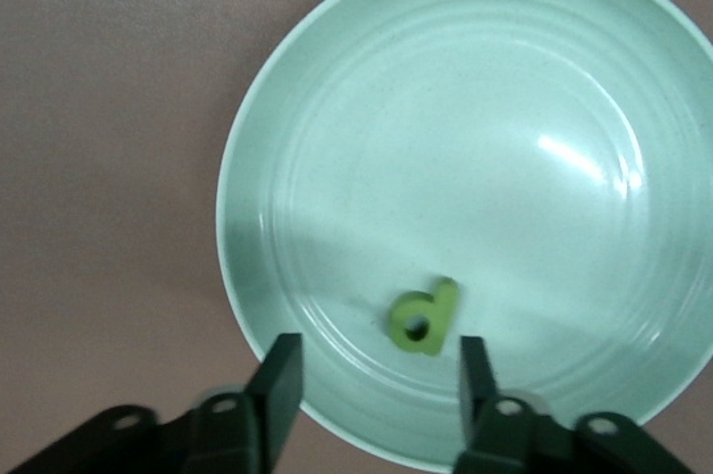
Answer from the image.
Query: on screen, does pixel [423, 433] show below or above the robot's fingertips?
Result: below
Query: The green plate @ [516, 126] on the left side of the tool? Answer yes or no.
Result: no
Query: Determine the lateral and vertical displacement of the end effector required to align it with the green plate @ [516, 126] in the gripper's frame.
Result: right: 2.0 inches and up: 3.2 inches
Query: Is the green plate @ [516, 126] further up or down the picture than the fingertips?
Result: up
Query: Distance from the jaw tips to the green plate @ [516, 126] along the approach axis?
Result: ~1.8 inches
